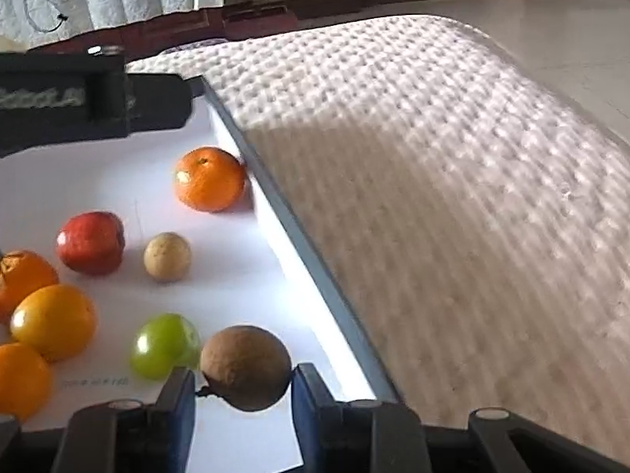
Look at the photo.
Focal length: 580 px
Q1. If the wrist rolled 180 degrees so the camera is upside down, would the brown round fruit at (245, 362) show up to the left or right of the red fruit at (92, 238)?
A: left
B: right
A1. A

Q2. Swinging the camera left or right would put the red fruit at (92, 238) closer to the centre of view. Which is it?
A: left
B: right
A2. A

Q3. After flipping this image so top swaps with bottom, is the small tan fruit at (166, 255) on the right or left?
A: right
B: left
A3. B

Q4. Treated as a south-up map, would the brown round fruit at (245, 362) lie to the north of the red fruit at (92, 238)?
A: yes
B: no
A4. A

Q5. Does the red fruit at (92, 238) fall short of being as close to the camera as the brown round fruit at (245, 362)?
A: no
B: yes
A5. B

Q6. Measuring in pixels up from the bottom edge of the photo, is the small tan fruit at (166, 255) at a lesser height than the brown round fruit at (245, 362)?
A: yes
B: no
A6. B

